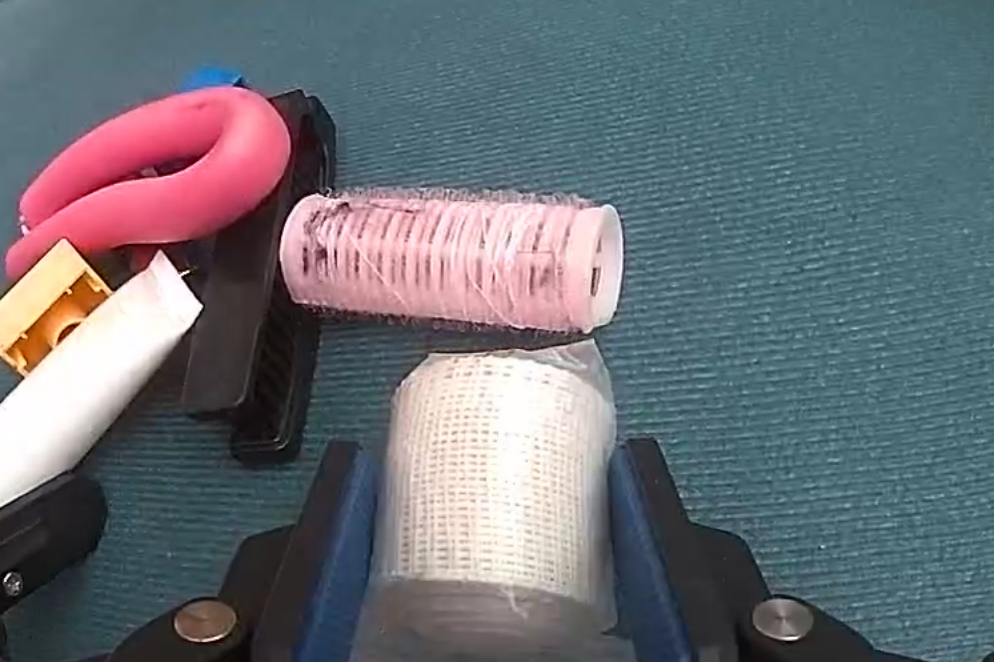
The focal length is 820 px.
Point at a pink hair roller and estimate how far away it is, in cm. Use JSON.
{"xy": [427, 259], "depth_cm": 16.1}
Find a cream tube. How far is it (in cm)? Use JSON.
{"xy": [48, 421], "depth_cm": 15.8}
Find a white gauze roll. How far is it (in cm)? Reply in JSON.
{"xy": [493, 510], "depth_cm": 10.4}
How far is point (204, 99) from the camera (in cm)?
18.0
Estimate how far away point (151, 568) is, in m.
0.153
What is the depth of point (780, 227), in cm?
16.6
